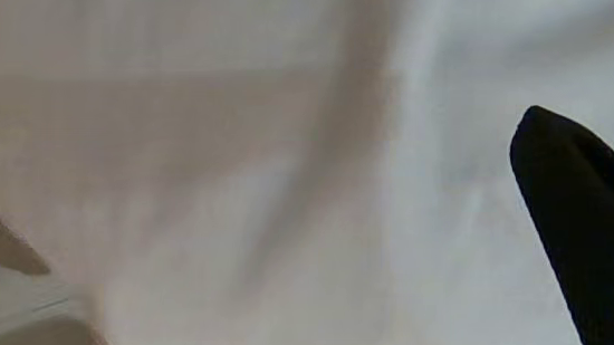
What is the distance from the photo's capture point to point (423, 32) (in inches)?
5.79

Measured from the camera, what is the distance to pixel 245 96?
145 millimetres

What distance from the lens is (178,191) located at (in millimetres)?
155

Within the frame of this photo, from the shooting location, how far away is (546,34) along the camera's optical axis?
154 mm

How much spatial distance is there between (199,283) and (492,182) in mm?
70

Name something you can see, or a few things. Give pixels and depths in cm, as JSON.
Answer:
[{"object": "hanging cloth", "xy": [242, 84], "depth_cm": 14.4}]

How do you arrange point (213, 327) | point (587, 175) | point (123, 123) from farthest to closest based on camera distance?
1. point (213, 327)
2. point (123, 123)
3. point (587, 175)

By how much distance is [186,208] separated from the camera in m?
0.158

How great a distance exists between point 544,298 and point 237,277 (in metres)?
0.078

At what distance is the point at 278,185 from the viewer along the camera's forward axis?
158mm

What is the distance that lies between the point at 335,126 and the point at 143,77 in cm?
4.1

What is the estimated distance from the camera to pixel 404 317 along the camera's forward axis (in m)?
0.187

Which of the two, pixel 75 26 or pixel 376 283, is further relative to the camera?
pixel 376 283

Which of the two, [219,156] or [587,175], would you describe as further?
[219,156]

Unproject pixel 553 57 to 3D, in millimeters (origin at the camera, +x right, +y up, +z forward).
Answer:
(49, 23, 157)

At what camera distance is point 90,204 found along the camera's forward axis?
0.158 meters

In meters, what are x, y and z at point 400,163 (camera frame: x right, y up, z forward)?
(0.019, 0.002, 0.161)

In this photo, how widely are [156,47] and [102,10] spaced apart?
0.013m
